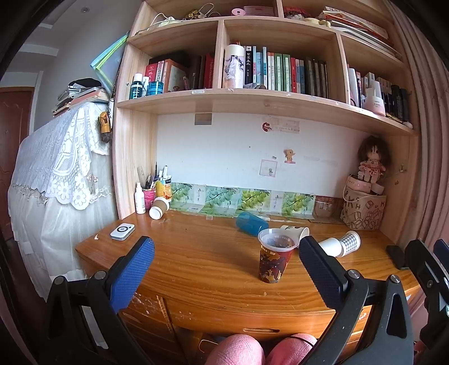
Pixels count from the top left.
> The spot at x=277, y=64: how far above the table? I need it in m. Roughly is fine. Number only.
0.62
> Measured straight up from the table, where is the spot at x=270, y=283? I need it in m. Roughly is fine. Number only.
0.00
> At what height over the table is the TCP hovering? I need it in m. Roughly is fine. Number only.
0.23
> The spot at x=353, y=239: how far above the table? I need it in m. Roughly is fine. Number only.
0.06
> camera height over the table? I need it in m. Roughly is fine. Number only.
0.30
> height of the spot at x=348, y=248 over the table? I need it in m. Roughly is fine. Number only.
0.04
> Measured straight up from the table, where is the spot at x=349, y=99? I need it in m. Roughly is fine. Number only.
0.47
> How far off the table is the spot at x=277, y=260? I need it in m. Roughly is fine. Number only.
0.08
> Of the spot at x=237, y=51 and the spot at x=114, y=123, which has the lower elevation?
spot at x=114, y=123
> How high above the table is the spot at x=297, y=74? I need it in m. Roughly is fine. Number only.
0.59
